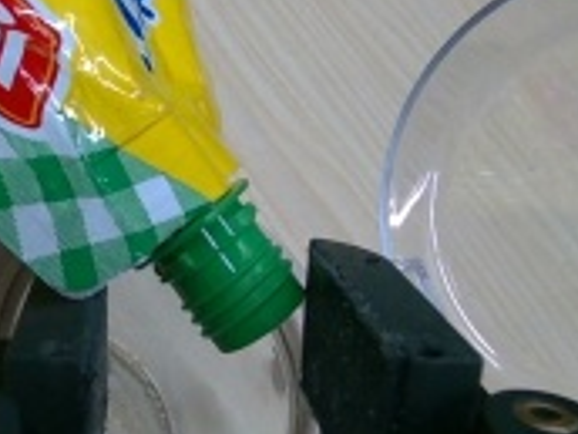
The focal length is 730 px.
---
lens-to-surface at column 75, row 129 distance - 9.5 cm.
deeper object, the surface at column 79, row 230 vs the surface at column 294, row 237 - The surface at column 294, row 237.
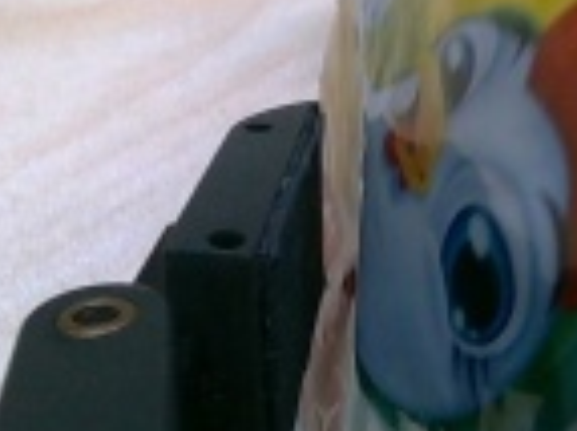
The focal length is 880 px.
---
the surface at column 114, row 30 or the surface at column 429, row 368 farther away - The surface at column 114, row 30.
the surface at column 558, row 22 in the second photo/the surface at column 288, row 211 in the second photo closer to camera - The surface at column 558, row 22 in the second photo.
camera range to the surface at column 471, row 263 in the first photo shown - 32.8 cm.
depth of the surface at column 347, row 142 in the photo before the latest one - 32.2 cm.
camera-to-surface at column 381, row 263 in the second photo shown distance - 8.4 cm.
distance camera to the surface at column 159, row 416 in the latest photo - 6.9 cm.
